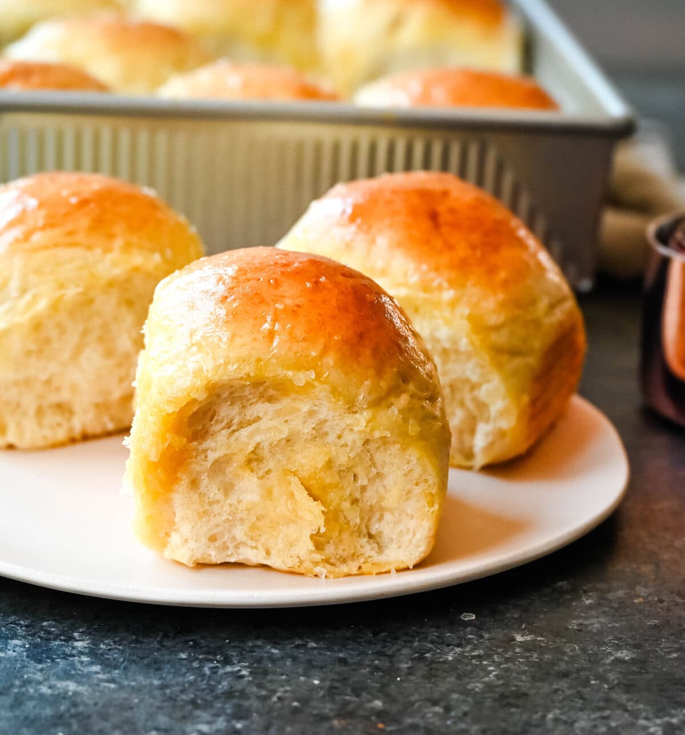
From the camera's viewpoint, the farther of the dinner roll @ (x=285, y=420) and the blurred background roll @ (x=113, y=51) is the blurred background roll.
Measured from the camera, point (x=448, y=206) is 15 in away.
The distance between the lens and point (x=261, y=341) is 12 in.
